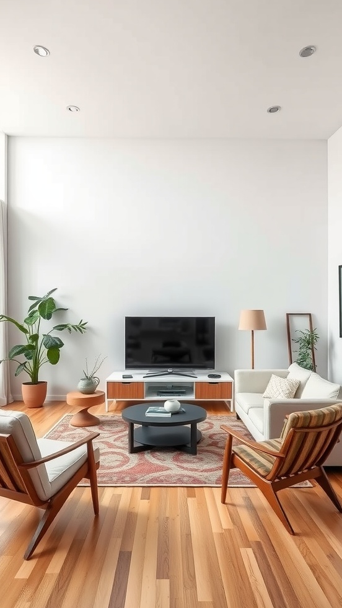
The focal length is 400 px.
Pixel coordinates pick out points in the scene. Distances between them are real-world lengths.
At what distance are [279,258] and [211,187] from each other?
1.43 meters

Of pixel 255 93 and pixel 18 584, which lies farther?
pixel 255 93

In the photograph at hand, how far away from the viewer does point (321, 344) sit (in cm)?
584

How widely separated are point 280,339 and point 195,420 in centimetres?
262

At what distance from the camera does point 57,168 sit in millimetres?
5853

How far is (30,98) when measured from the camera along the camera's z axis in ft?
15.4

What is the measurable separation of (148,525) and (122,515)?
22 centimetres

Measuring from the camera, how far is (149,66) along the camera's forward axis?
398 centimetres

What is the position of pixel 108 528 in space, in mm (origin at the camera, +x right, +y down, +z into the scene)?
(-399, 1422, 2568)

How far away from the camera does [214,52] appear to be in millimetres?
3744

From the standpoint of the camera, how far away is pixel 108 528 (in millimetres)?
2561

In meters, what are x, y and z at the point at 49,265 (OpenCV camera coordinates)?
(-1.77, -0.56, 5.88)

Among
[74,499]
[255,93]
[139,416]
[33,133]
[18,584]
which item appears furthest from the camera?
[33,133]

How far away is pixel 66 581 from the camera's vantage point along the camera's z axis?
6.74 ft

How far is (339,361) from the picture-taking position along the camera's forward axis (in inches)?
213

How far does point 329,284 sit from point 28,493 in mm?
4862

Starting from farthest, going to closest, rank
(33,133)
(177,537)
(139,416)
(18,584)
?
(33,133) → (139,416) → (177,537) → (18,584)

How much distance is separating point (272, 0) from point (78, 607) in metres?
4.12

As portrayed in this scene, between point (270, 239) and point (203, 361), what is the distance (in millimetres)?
2003

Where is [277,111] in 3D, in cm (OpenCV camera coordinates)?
(131, -235, 493)

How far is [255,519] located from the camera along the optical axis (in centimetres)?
268

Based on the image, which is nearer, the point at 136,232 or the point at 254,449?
the point at 254,449

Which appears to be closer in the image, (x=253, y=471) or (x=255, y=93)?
(x=253, y=471)
